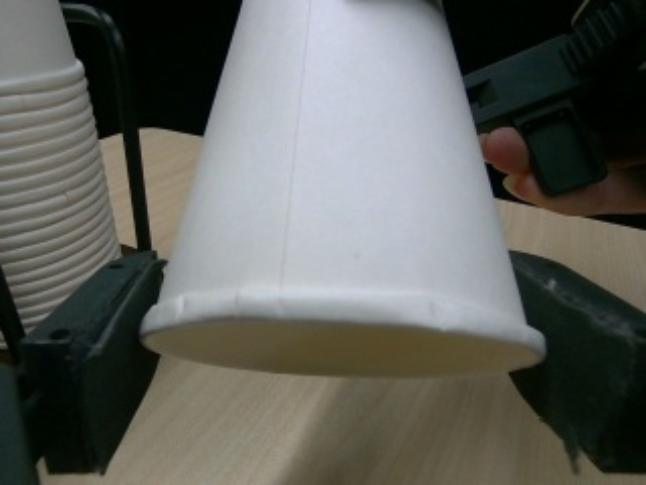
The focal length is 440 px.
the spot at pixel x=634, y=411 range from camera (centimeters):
6.8
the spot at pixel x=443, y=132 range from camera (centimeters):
7.4
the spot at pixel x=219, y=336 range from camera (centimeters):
6.5
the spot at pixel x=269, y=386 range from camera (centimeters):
17.4
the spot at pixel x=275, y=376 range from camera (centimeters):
17.9
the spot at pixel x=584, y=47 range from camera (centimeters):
14.3
